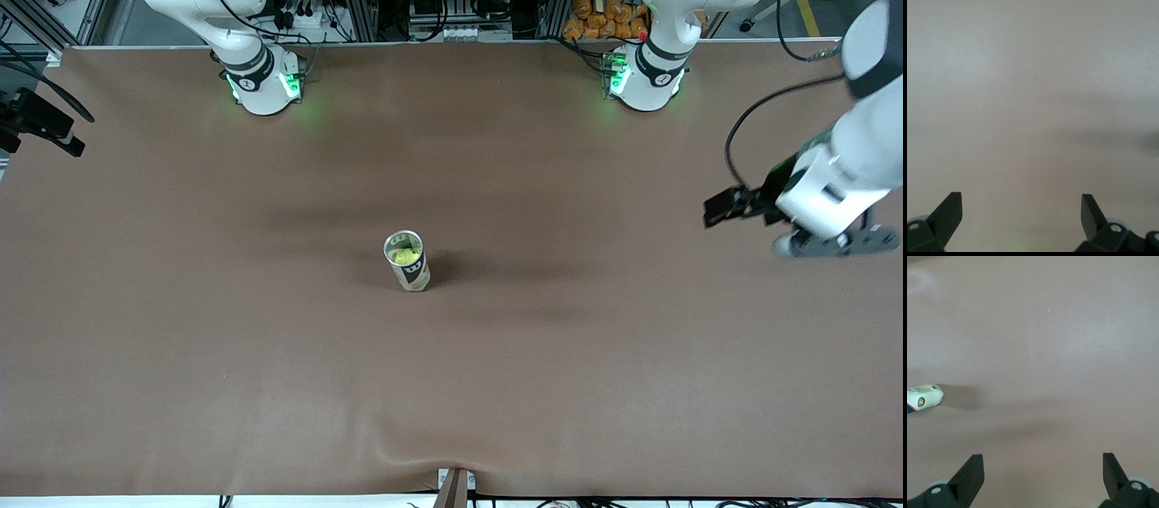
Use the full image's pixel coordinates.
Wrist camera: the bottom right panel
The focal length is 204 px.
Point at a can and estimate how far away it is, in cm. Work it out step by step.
Location: (914, 400)
Edges: (912, 387), (916, 411)
Size in the image = sqrt((916 - 912)**2 + (411 - 387)**2) = 24 px
Physical size ~ 6.9 cm
Distance from the camera = focal length * physical size / size in the image = 204 * 6.9 / 24 = 58.7 cm
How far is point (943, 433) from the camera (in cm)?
70.6
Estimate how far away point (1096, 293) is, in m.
0.636
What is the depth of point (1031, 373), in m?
0.669
